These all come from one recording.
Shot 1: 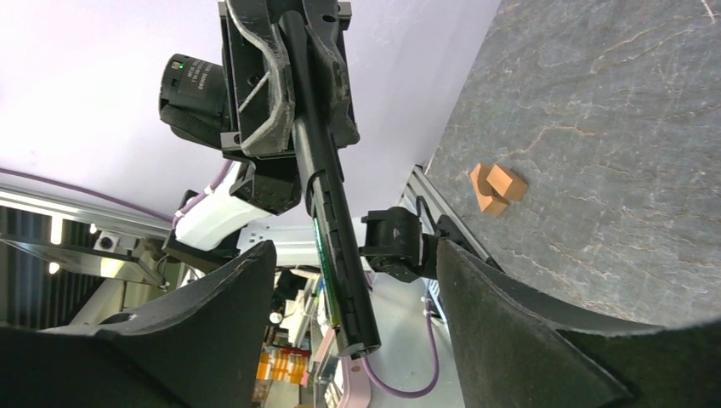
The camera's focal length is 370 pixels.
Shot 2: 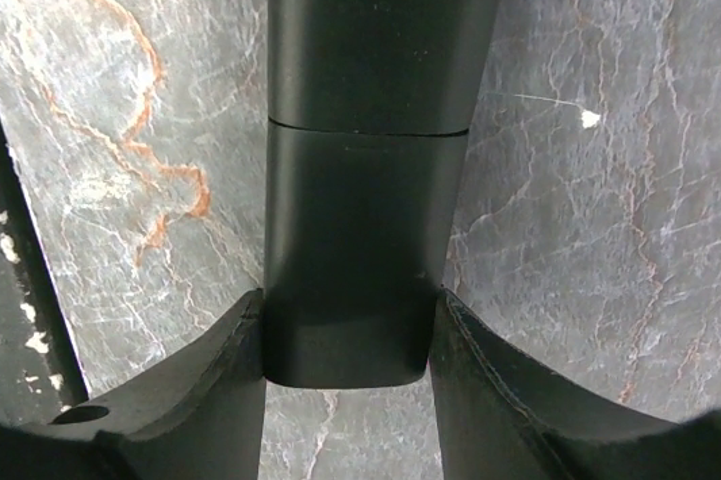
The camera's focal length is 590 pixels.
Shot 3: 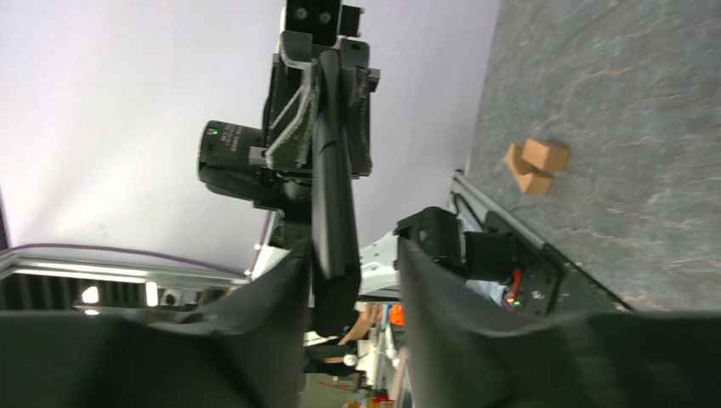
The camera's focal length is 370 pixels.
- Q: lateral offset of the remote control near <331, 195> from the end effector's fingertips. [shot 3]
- Left: 0.9 centimetres
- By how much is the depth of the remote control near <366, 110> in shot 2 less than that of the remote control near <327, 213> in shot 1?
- 2.3 centimetres
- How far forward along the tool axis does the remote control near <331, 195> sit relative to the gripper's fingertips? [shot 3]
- 0.9 centimetres
